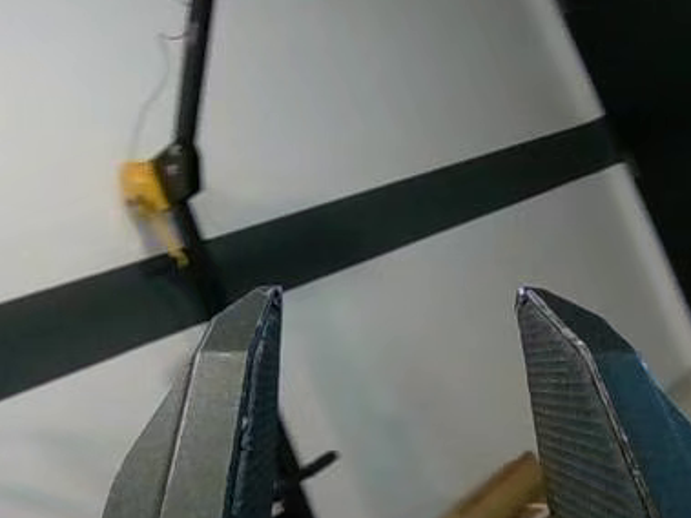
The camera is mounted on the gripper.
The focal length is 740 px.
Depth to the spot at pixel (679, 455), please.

7.5 cm

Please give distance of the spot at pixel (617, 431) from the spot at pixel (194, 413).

4.4 cm

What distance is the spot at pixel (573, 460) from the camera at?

8.8 cm

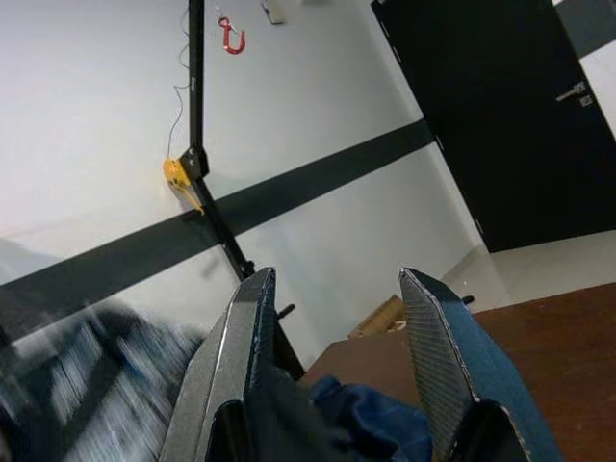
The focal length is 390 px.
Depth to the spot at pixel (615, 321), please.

39.3 cm

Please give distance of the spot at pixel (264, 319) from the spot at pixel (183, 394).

2.3 cm

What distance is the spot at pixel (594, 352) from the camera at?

36.5 cm

